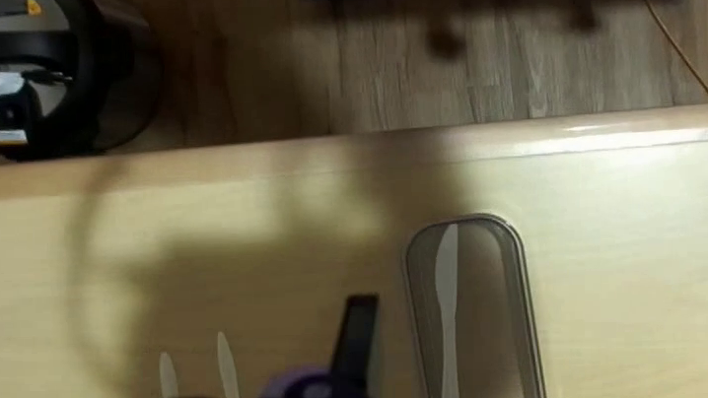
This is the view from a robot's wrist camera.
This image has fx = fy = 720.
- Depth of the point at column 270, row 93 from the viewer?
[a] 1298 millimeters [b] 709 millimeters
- [a]
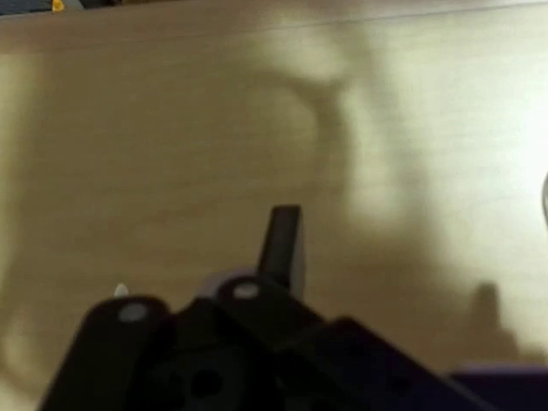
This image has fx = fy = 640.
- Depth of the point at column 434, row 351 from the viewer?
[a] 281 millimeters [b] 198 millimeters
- [a]
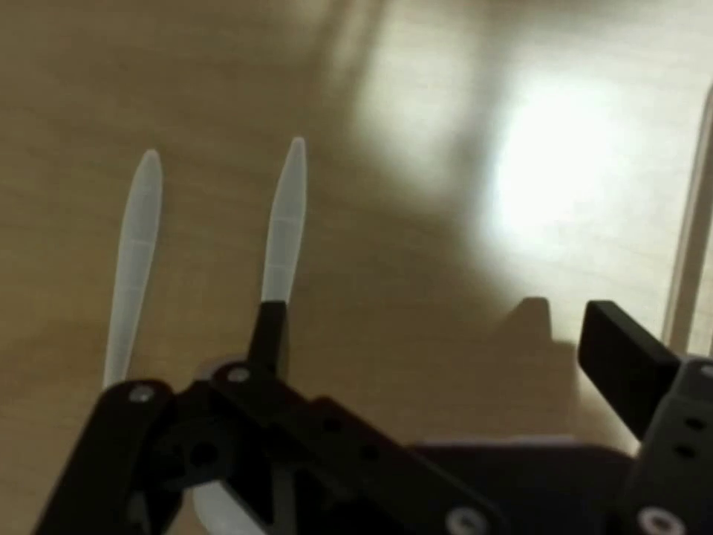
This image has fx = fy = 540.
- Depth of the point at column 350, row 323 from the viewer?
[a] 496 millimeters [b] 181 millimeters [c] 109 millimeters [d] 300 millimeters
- [b]
